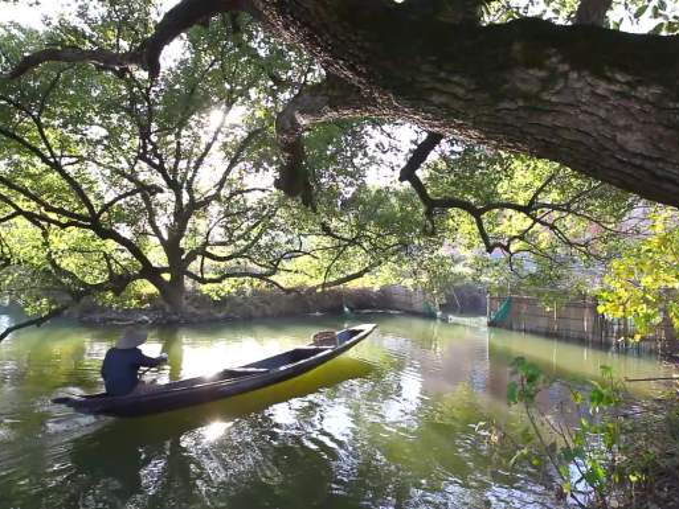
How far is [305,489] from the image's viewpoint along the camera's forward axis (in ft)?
21.1

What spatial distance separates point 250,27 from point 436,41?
18.5ft

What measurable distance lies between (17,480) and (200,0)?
6155mm

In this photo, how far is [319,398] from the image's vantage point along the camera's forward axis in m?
10.8

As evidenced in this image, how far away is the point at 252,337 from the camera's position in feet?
66.8

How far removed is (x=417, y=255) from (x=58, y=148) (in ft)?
26.6

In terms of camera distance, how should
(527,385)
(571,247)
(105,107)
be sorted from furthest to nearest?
1. (571,247)
2. (105,107)
3. (527,385)

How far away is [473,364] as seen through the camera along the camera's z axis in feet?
50.3

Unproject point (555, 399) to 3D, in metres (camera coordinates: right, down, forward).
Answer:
(4.36, 2.96, 10.98)

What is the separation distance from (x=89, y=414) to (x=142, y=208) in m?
4.19

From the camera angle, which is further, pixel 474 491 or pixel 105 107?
pixel 105 107

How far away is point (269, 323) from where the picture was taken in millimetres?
24949

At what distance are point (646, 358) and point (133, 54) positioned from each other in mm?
16651

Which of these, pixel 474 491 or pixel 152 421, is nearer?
pixel 474 491

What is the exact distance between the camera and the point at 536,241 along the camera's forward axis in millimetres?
12636

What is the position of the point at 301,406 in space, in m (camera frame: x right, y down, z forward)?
(-0.75, 2.96, 10.15)

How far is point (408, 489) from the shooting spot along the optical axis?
255 inches

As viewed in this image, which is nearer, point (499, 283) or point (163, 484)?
point (163, 484)

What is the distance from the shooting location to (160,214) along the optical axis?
1091 centimetres

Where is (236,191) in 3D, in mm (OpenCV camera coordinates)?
(-2188, -1341, 10952)

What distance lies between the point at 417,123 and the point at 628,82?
0.99m

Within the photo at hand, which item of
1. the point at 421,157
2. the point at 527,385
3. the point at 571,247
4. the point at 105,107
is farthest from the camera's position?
the point at 571,247

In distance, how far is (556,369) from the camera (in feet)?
48.8
